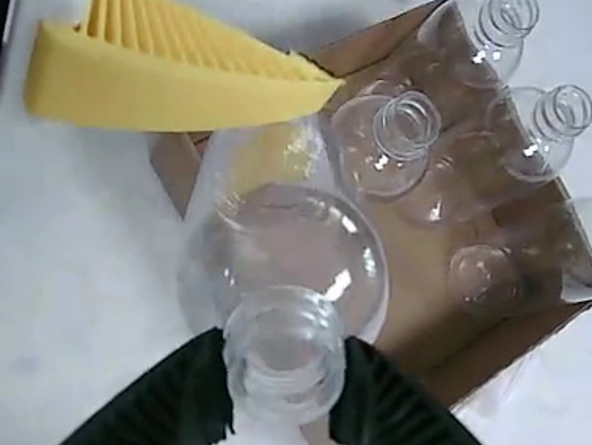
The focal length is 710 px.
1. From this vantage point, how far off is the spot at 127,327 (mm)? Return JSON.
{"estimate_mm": 316}
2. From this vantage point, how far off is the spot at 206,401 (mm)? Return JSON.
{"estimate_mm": 119}
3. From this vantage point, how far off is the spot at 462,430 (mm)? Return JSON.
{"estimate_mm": 106}
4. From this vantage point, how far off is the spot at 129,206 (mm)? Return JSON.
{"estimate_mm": 331}
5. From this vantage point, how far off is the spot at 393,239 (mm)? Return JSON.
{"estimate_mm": 361}
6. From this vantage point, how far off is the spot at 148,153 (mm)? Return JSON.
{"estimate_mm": 339}
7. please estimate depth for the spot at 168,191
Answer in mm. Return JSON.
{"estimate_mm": 333}
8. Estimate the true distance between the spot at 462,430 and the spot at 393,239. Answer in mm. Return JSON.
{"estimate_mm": 257}
